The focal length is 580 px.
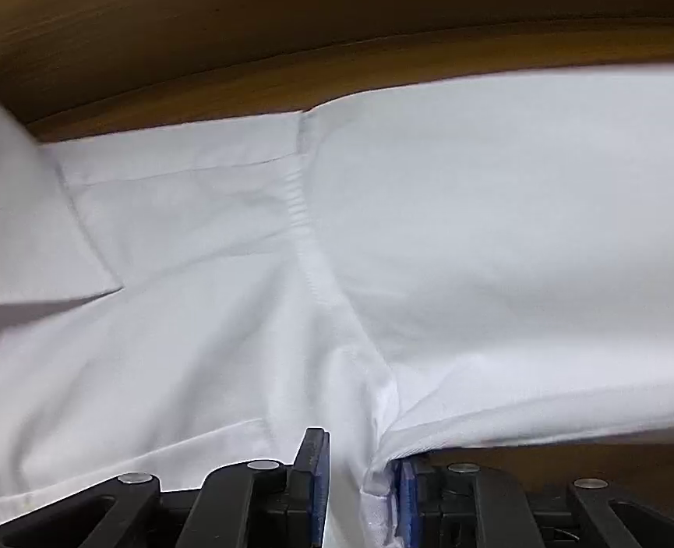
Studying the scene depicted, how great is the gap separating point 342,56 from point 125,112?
13.5cm

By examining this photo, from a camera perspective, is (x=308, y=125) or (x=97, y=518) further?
(x=308, y=125)

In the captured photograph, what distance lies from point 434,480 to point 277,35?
315 mm

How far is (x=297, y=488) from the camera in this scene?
11.2cm

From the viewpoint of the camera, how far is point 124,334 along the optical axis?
222 mm

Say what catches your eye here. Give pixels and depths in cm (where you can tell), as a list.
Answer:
- long white sleeve (642, 241)
- white button-up dress shirt (120, 319): 22.8 cm

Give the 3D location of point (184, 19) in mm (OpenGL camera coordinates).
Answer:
(-93, 153, -321)

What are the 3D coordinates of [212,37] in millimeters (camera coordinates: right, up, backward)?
(-78, 147, -336)

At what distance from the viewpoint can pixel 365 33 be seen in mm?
376

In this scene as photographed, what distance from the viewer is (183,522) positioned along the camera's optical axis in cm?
9.3

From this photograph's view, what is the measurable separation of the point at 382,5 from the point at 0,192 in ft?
0.88

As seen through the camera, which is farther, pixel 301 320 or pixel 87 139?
pixel 87 139

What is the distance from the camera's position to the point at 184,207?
0.875ft

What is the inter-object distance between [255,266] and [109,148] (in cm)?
11.5

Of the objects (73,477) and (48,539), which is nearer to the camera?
(48,539)

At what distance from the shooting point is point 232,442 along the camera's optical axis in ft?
0.61

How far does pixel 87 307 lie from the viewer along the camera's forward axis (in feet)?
0.76

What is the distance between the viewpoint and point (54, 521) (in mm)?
83
